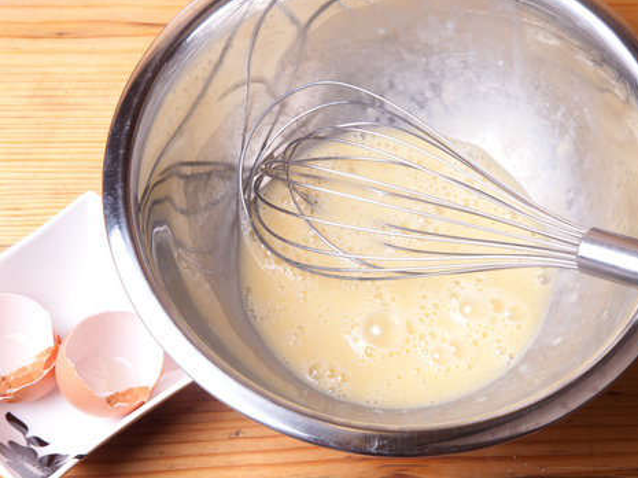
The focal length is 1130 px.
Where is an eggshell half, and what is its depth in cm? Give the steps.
Position in the image: (109, 364)
Edge pixels: (65, 397), (148, 333)
Span in pixels = √((148 − 65)² + (397 − 333)²) = 105 px
Real span ≈ 4.3 cm
Depth = focal length × real span ÷ span in pixels = 1130 × 4.3 ÷ 105 = 46.3 cm
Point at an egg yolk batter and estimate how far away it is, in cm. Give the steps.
Position in the image: (387, 313)
Edge pixels: (242, 267), (533, 338)
Span in pixels = √((533 − 242)² + (338 − 267)²) = 300 px
Real span ≈ 12.7 cm
Depth = focal length × real span ÷ span in pixels = 1130 × 12.7 ÷ 300 = 47.8 cm
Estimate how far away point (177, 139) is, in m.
0.455
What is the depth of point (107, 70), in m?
0.530
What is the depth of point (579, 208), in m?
0.485
